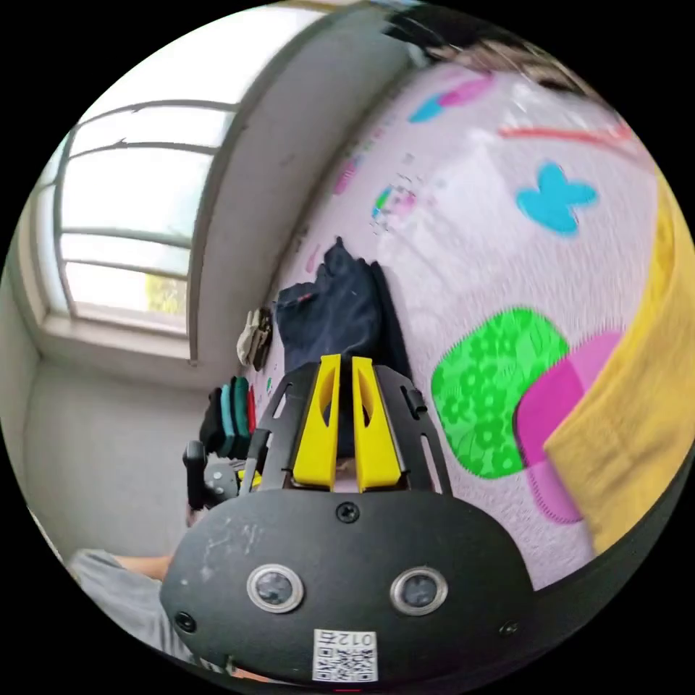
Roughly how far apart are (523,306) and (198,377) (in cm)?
236.3

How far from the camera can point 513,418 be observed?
141 millimetres

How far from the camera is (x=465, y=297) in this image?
7.79 inches

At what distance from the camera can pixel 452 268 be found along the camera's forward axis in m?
0.214

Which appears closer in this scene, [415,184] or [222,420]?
[415,184]

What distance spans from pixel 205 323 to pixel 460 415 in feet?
5.239

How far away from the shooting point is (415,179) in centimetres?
27.2

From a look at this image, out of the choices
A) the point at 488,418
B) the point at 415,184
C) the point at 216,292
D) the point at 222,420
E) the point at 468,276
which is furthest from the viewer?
the point at 216,292

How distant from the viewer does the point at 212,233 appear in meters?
0.801

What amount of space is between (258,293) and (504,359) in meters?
1.336

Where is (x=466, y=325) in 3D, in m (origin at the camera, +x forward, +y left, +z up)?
(0.195, -0.128, 0.032)

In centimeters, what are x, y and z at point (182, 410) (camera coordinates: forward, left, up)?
(172.6, 178.9, -60.0)

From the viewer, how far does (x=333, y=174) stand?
2.110ft

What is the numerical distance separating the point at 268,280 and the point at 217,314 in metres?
0.456

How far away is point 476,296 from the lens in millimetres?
188

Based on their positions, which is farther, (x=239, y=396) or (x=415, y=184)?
(x=239, y=396)

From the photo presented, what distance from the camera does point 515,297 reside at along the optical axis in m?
0.151

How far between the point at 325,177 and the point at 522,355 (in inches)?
41.08

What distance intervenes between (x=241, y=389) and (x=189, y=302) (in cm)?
68.5

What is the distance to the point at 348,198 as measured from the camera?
0.485 m

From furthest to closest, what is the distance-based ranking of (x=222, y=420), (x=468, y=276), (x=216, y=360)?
(x=216, y=360) → (x=222, y=420) → (x=468, y=276)

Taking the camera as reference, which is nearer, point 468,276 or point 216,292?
point 468,276

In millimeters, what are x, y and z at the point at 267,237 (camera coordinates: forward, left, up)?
(932, 426, 625)
